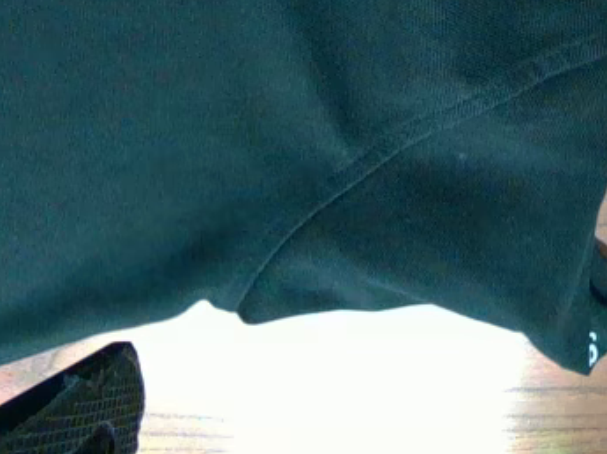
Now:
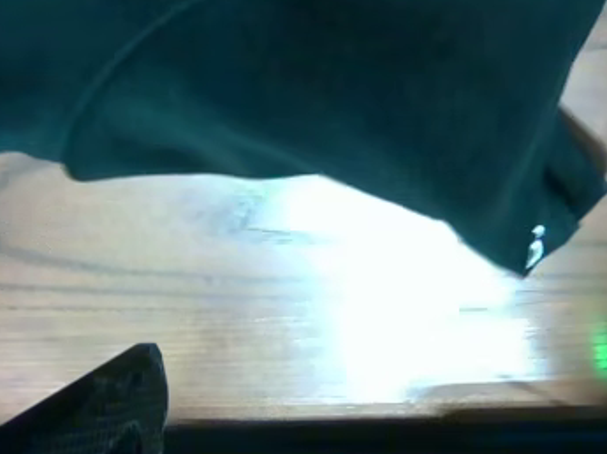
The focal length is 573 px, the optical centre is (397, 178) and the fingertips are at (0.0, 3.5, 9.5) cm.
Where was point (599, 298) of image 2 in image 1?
[564, 436]
